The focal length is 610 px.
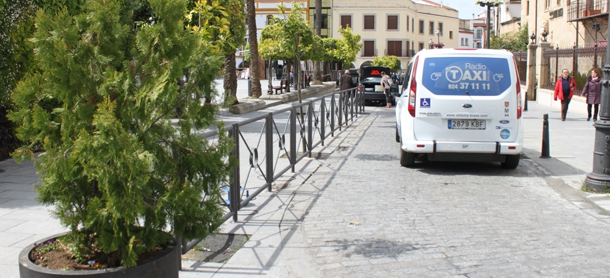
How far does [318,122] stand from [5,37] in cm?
581

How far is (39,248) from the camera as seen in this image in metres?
3.55

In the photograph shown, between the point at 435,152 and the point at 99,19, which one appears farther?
the point at 435,152

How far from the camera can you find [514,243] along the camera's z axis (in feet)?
18.1

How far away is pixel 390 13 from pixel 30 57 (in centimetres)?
6386

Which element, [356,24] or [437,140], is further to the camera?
[356,24]

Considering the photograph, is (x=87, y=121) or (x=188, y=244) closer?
(x=87, y=121)

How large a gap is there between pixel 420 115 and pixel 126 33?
6.16 metres

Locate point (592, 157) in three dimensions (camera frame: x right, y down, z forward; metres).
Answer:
(5.14, 0.33, 10.96)

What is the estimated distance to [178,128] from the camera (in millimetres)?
3626

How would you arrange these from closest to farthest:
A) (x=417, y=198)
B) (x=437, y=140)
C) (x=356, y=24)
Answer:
(x=417, y=198) → (x=437, y=140) → (x=356, y=24)

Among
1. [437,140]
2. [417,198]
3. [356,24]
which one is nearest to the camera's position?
[417,198]

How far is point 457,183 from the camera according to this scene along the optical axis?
8.52 metres

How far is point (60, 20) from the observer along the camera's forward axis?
3300 millimetres

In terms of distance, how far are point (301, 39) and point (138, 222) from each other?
11.6 metres

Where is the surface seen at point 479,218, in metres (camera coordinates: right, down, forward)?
(1.85, 0.84, 6.45)

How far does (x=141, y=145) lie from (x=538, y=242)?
12.7 ft

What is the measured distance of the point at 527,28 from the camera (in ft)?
144

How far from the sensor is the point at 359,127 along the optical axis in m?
16.7

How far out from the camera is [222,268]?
4747 mm

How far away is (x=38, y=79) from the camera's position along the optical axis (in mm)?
3451

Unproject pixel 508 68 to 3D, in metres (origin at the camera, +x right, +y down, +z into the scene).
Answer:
(3.01, -1.05, 9.01)

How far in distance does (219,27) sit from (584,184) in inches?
204
